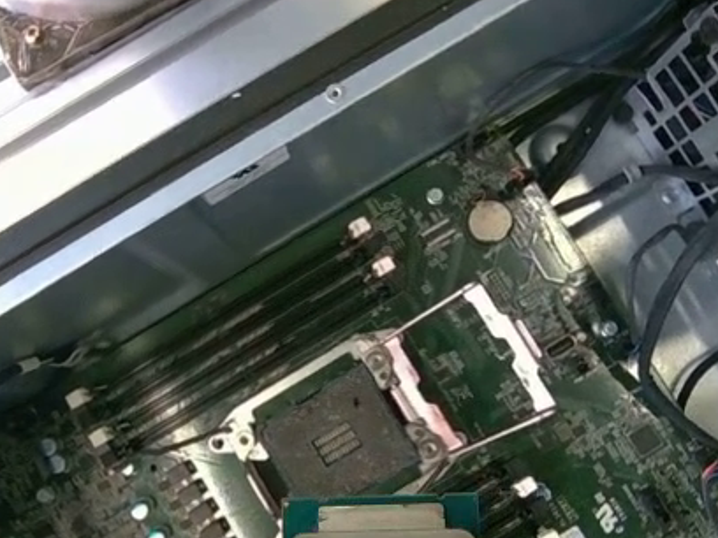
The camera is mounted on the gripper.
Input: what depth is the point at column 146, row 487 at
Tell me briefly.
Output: Approximately 0.314 m.
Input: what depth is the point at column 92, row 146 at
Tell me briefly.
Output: Approximately 0.362 m.
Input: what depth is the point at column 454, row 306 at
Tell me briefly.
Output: Approximately 0.326 m.
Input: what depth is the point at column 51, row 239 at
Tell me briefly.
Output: Approximately 0.179 m.
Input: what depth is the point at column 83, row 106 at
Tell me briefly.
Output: Approximately 0.365 m.
